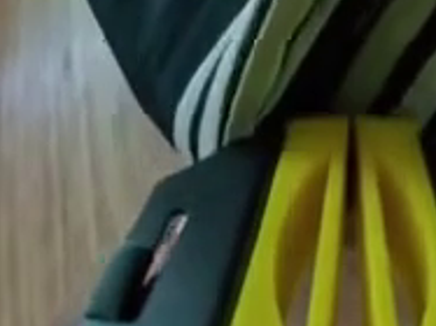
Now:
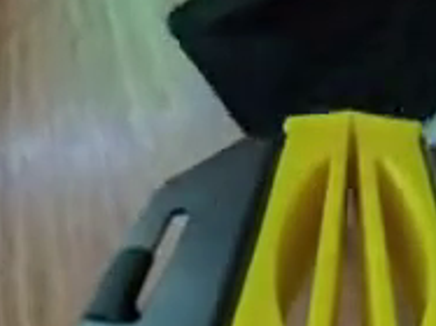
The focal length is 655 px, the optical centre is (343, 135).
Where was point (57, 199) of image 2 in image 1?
[27, 144]
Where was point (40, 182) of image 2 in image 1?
[19, 128]
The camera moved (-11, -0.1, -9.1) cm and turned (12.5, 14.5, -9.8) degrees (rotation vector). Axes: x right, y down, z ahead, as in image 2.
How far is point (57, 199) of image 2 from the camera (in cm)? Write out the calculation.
Match in image 1: (27, 144)
Lens distortion: too large to triangulate
Depth ≈ 42.1 cm
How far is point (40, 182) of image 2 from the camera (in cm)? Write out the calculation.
Match in image 1: (19, 128)
Lens distortion: too large to triangulate
Depth ≈ 44.1 cm
